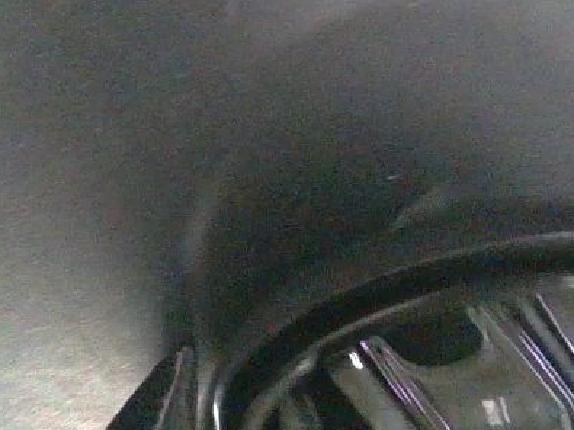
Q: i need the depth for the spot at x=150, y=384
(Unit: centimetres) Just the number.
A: 7.8
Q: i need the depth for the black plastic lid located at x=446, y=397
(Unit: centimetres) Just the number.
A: 10.2
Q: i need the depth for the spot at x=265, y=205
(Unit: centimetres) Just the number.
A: 8.8
